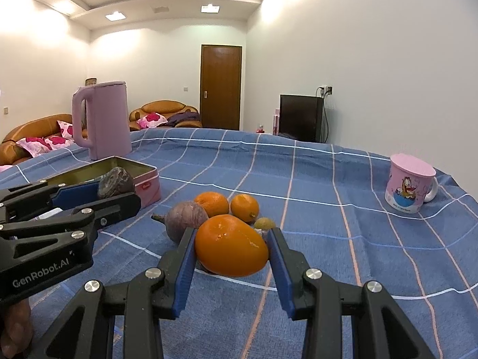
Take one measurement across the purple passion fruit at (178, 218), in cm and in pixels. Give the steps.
Actual size ≈ 4.2 cm
Opposite edges: (165, 229), (197, 204)
Apparent size = √((197 − 165)² + (229 − 204)²) = 41 px
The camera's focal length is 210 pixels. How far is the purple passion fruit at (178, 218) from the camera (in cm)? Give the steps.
Depth = focal length × actual size / apparent size = 210 × 4.2 / 41 = 21.5 cm
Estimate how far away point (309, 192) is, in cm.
34.9
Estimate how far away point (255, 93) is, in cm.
356.0
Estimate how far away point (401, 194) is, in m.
0.28
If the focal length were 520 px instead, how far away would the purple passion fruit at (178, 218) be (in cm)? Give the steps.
Depth = focal length × actual size / apparent size = 520 × 4.2 / 41 = 53.3 cm
